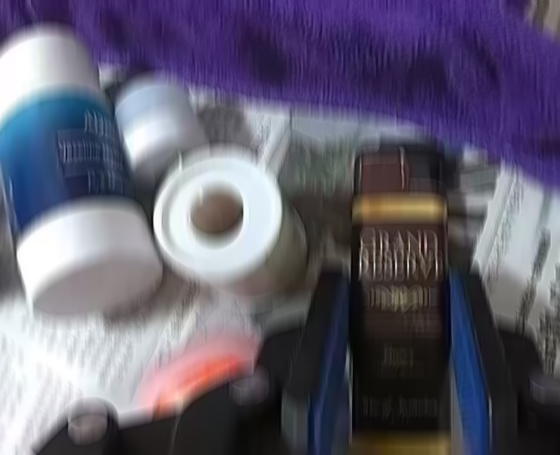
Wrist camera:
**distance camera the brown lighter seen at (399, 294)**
Roughly 11.3 centimetres.

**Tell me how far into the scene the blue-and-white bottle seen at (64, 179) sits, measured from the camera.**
Depth: 11.9 centimetres.

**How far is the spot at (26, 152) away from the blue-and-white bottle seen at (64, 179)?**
Estimated: 1.5 centimetres.

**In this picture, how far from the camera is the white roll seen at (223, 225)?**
Roughly 11.9 centimetres from the viewpoint.

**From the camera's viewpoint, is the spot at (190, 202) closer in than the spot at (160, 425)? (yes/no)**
no

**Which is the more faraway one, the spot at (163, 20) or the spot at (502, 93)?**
It's the spot at (163, 20).

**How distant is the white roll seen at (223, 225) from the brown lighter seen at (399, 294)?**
Looks like 4.2 centimetres.

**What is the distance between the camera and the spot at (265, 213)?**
The camera is 11.0 centimetres from the spot at (265, 213).

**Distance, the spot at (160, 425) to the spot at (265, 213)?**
About 4.9 centimetres, straight-line.

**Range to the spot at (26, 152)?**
Roughly 12.3 centimetres from the viewpoint.

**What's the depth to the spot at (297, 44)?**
It's 12.2 centimetres away.

